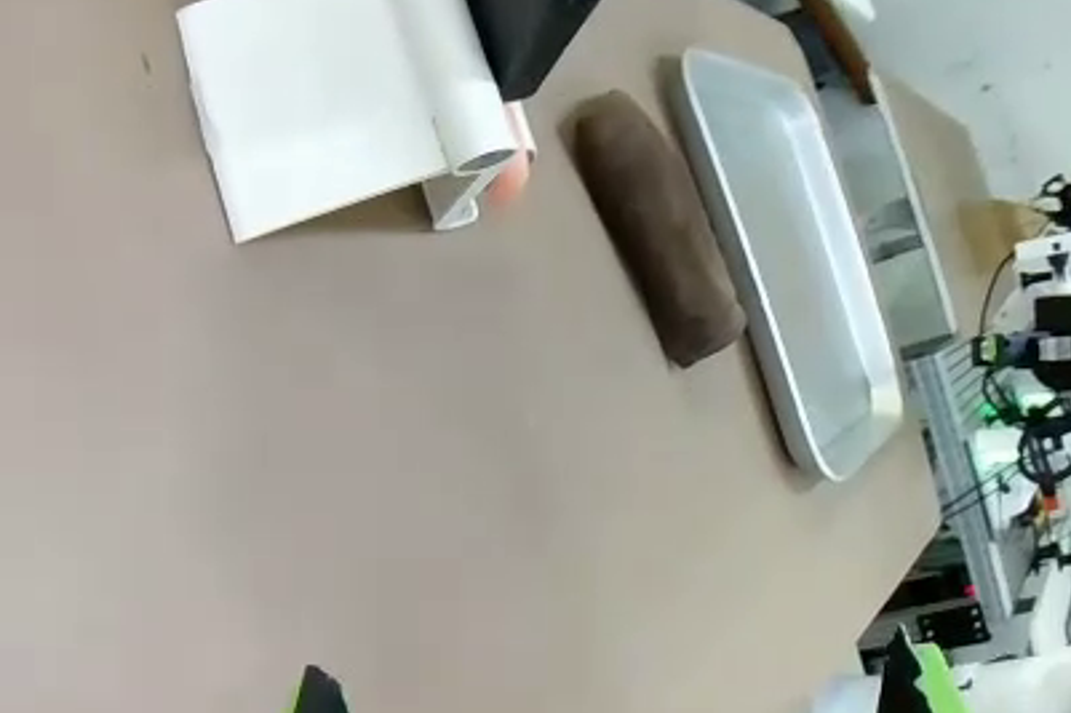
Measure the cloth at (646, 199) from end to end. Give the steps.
Actual size ≈ 18.3 cm
Edge pixels: (596, 93), (719, 351)
Size in pixels = √((719 − 596)² + (351 − 93)²) = 286 px
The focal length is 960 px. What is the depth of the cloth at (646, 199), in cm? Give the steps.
Distance = focal length × actual size / size in pixels = 960 × 18.3 / 286 = 61.4 cm
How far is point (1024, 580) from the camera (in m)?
2.28
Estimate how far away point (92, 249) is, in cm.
29.1
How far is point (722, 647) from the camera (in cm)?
58.5
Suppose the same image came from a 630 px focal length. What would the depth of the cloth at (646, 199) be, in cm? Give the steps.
Distance = focal length × actual size / size in pixels = 630 × 18.3 / 286 = 40.3 cm
